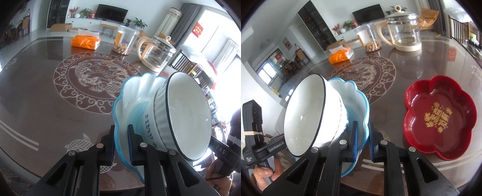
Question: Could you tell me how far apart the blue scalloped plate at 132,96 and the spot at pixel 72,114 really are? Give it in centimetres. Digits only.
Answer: 16.0

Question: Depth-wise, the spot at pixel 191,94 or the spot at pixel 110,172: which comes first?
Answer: spot at pixel 191,94

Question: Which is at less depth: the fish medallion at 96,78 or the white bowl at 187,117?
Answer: white bowl

